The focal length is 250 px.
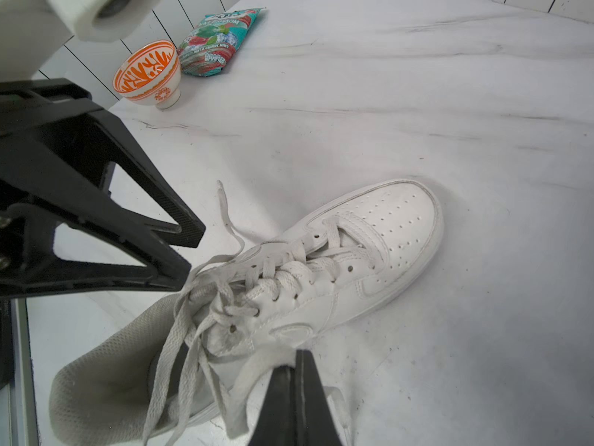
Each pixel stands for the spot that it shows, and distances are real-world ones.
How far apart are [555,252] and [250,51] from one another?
474 mm

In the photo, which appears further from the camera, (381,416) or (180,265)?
(381,416)

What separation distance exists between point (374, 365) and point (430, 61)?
0.327 metres

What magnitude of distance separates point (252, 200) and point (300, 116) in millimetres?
128

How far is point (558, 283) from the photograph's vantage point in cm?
18.8

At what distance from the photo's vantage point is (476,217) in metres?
0.222

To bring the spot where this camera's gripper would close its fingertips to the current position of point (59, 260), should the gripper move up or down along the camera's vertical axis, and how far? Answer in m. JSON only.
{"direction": "up", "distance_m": 0.037}

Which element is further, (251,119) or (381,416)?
(251,119)

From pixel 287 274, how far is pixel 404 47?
0.341 meters

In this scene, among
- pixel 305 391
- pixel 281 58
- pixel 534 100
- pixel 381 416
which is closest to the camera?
pixel 305 391

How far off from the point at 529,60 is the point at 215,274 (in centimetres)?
37.8

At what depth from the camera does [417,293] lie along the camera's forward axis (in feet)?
0.691

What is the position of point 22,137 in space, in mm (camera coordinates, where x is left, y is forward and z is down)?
(91, 81, -26)

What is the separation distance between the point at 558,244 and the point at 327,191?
0.636ft

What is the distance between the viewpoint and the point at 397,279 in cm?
17.6

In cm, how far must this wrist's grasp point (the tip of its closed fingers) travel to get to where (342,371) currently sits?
12.9

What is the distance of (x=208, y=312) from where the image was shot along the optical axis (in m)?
0.139

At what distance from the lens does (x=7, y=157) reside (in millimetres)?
75

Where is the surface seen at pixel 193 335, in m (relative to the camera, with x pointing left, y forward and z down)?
(0.056, 0.134, 0.057)

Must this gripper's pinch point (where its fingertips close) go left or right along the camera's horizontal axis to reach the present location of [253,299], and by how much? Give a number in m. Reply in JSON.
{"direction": "left", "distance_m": 0.024}

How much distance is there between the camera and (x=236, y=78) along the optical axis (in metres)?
0.409

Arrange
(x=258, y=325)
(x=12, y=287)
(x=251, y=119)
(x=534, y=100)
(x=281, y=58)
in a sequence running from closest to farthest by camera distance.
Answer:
(x=12, y=287) < (x=258, y=325) < (x=534, y=100) < (x=251, y=119) < (x=281, y=58)

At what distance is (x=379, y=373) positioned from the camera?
0.640 ft

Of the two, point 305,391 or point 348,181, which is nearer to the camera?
point 305,391

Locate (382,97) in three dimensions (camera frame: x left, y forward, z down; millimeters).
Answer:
(-104, 307, -143)

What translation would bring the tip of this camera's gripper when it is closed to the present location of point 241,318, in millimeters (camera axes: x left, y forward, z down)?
(30, 42, -2)

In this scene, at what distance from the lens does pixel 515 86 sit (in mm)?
264
